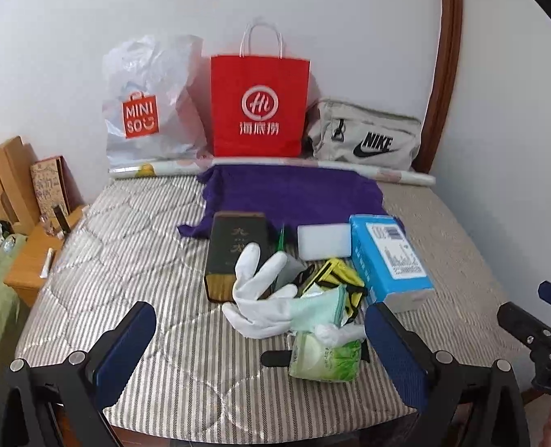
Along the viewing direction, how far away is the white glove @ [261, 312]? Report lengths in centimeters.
24.8 cm
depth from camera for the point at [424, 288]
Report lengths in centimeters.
28.6 cm
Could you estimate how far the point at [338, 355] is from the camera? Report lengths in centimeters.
23.8 cm
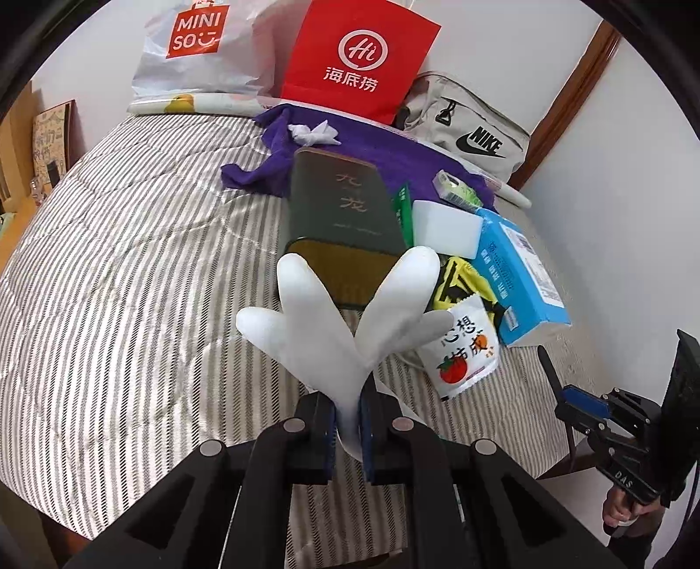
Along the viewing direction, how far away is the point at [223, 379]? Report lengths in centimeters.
14.2 cm
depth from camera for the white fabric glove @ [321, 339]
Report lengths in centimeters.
9.8 cm
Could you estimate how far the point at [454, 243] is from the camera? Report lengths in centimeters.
25.9 cm
